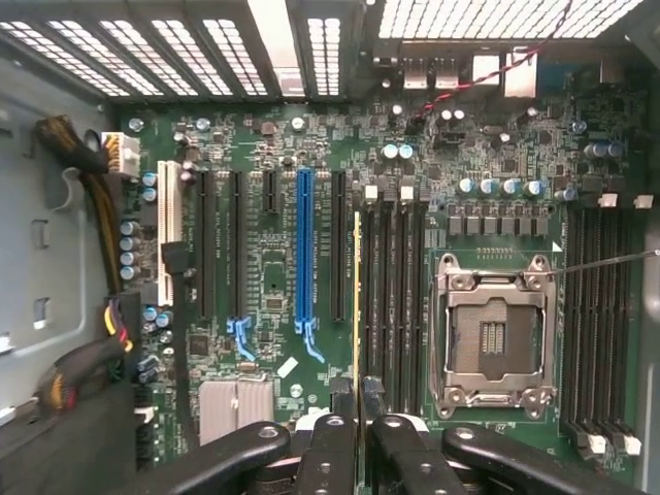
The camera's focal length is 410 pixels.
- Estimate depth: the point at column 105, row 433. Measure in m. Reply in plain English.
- The distance between the lens and the point at column 105, row 433 is 0.206 m.
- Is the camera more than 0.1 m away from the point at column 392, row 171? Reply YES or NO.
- YES
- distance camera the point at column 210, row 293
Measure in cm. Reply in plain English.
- The point at column 210, row 293 sits 24.7 cm from the camera.
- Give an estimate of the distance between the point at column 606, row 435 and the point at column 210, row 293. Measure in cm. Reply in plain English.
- The distance separating the point at column 606, row 435 and the point at column 210, row 293 is roughly 25.2 cm.
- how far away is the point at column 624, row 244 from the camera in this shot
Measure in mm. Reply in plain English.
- The depth of the point at column 624, row 244 is 245 mm.
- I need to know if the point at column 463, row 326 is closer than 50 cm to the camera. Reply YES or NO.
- YES
